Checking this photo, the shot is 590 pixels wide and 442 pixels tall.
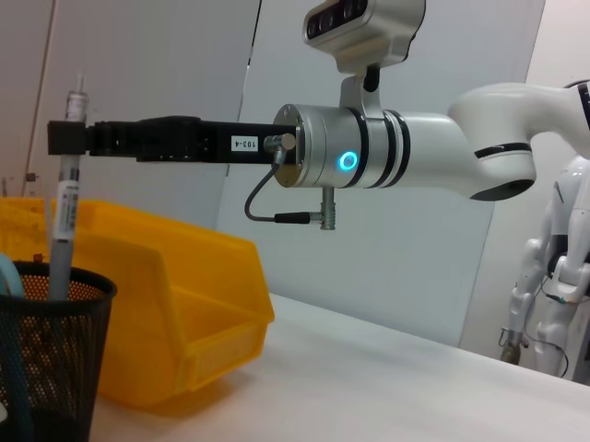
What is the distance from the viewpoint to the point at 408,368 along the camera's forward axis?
2.085 feet

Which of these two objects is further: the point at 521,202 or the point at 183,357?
the point at 521,202

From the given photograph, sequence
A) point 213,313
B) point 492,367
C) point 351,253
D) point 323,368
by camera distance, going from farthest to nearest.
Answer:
point 351,253
point 492,367
point 323,368
point 213,313

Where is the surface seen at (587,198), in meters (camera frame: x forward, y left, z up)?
(1.714, -0.904, 0.076)

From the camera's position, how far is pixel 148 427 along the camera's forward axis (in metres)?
0.393

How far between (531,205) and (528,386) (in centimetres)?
175.6

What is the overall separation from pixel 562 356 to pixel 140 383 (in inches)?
64.36

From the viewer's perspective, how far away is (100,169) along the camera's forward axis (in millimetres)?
610

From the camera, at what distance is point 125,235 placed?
55.0 centimetres

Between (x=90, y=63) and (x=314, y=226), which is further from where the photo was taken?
(x=314, y=226)

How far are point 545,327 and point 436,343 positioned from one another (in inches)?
44.08

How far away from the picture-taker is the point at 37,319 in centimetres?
27.8

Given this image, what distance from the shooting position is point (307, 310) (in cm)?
79.7

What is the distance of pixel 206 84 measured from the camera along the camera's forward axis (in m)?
0.769

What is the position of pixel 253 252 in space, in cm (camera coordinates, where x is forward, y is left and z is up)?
(50.3, 3.2, -2.6)

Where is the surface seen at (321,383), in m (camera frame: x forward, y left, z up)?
(0.539, -0.031, -0.153)

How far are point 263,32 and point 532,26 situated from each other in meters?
0.377

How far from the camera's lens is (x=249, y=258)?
501 millimetres

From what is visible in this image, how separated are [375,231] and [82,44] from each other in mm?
462

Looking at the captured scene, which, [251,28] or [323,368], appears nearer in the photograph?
[323,368]

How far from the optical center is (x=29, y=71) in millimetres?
495

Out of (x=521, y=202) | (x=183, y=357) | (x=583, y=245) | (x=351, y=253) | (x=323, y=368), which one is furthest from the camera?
(x=521, y=202)

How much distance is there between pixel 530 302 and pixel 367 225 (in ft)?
5.279
